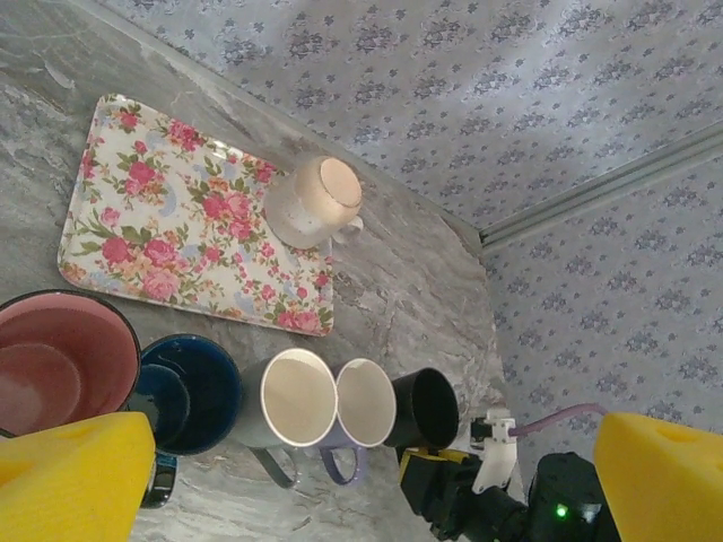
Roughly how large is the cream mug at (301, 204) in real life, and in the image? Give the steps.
Physical size ≈ 11.8 cm
Edge pixels: (264, 211), (360, 194)
Size in pixels = √((360 - 264)² + (211 - 194)²) = 97 px
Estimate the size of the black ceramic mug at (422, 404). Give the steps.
Physical size ≈ 8.7 cm
Edge pixels: (421, 446), (423, 369)
Size in pixels = √((423 - 421)² + (446 - 369)²) = 77 px
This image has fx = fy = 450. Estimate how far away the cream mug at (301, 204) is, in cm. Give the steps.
Distance from the camera = focal length × physical size / size in pixels = 450 × 11.8 / 97 = 54.7 cm
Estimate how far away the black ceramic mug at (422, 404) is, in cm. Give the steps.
Distance from the camera = focal length × physical size / size in pixels = 450 × 8.7 / 77 = 50.8 cm
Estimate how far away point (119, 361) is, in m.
0.295
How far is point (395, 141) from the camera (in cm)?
73.7
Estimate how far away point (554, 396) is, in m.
0.833
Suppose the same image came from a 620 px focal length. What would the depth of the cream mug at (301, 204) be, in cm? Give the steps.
Distance from the camera = focal length × physical size / size in pixels = 620 × 11.8 / 97 = 75.4 cm
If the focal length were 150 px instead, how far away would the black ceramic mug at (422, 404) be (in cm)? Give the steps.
Distance from the camera = focal length × physical size / size in pixels = 150 × 8.7 / 77 = 16.9 cm
